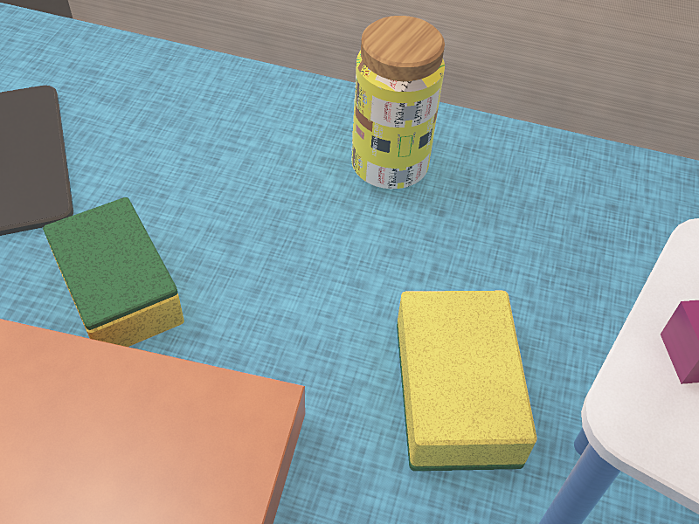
Question: The sponge at pixel x=463, y=382 is how far from the camera? Give it in centimetres.
Answer: approx. 46.0cm

Question: Between the spot at pixel x=326, y=184 and the spot at pixel x=508, y=374, which is further from where the shot was taken?
Answer: the spot at pixel x=326, y=184

Question: Does the spot at pixel x=258, y=445 lie beyond 34cm of the camera?
Answer: yes

Question: Which one is deeper in the image, the spot at pixel x=65, y=408 or the spot at pixel x=68, y=222?
Answer: the spot at pixel x=68, y=222

Question: What's the distance between the spot at pixel x=180, y=513 and the jar at pixel x=397, y=100? Give it in centimetres.
Answer: approx. 29.2cm

